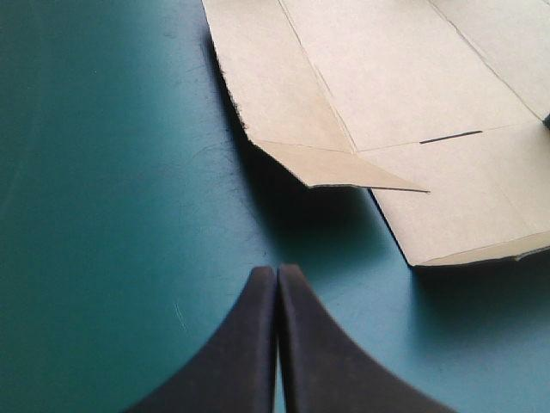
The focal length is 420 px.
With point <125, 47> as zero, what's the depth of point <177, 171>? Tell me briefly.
Close to -7 centimeters.
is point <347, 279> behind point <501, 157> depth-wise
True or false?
False
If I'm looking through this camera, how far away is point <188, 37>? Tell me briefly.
38 centimeters.
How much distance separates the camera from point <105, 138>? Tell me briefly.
The camera is 32 centimeters from point <105, 138>.
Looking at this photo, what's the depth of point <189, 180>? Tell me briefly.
The camera is 30 centimeters from point <189, 180>.
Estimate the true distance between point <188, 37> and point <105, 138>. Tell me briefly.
It's about 13 centimeters.
